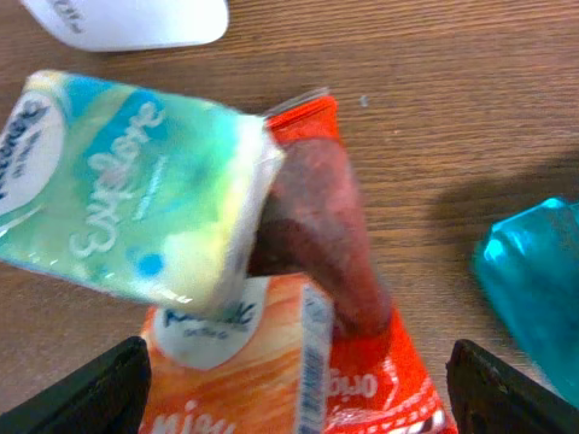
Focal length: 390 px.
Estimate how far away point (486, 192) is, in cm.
16.6
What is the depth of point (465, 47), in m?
0.181
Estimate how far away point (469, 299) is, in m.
0.158
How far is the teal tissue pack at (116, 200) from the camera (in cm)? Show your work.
Physical size ≈ 5.3 cm
Edge pixels: (90, 288), (149, 90)
Size in the image = sqrt((149 - 90)^2 + (288 - 90)^2) = 207 px
Depth = focal length * physical size / size in the image = 390 * 5.3 / 207 = 10.0 cm
